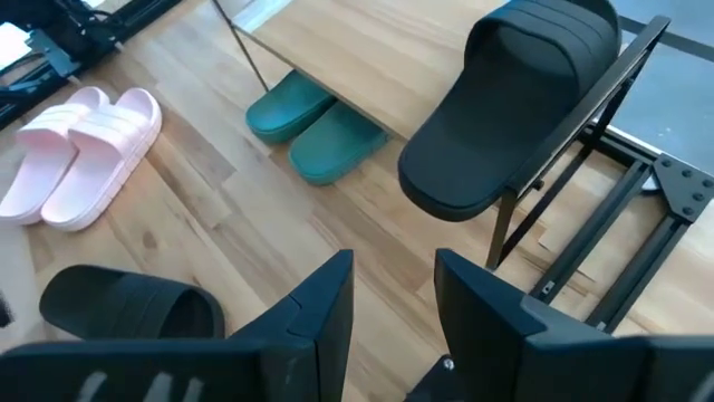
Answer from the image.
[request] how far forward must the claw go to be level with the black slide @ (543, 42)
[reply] 0.209 m.
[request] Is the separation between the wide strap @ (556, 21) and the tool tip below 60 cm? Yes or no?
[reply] Yes.
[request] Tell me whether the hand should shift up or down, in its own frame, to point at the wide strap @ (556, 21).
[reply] Up.
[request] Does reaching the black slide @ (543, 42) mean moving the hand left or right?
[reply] Right.
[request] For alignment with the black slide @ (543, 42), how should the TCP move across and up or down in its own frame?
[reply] Right by 0.130 m / up by 0.074 m.
